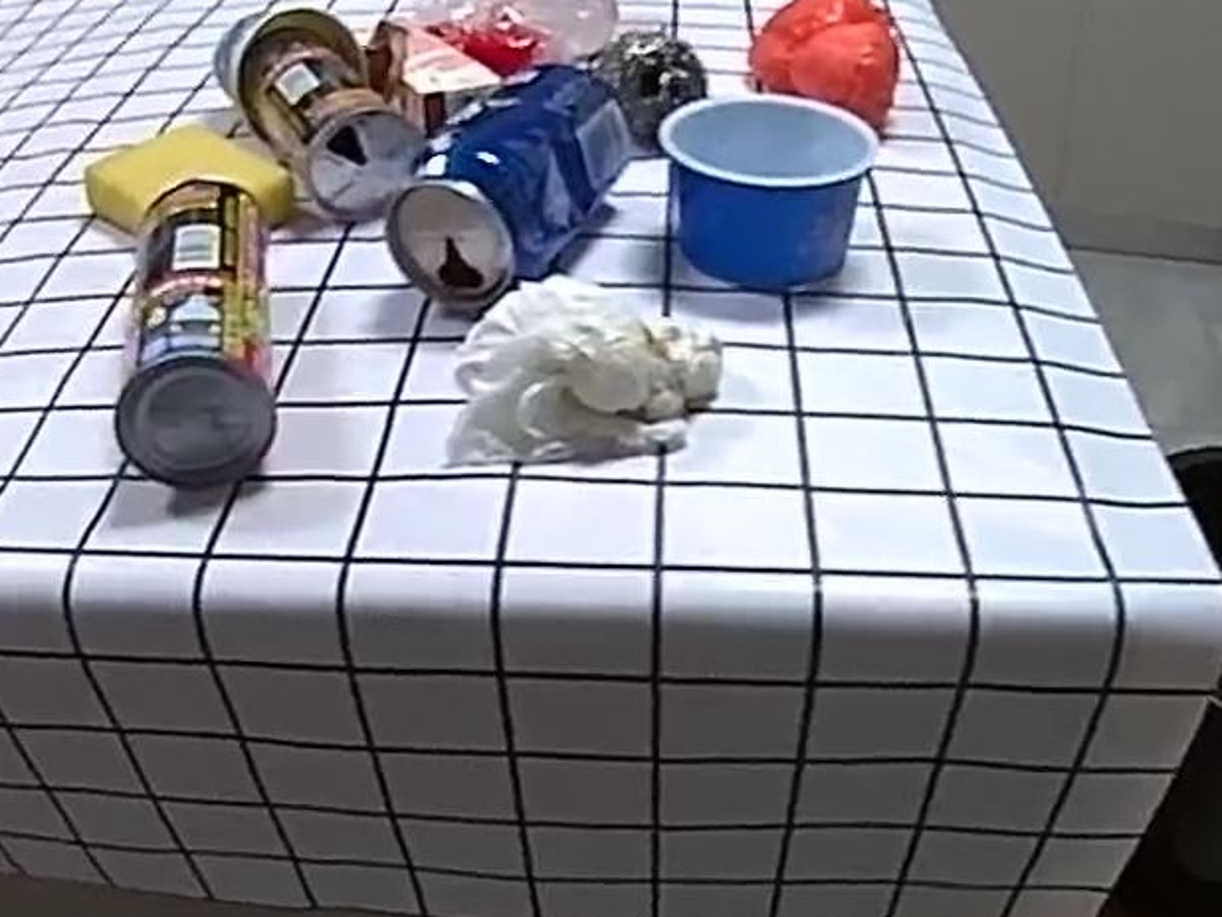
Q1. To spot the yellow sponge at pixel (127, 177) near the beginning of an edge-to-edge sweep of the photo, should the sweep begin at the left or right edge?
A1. left

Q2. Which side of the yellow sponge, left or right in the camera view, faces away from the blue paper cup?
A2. left

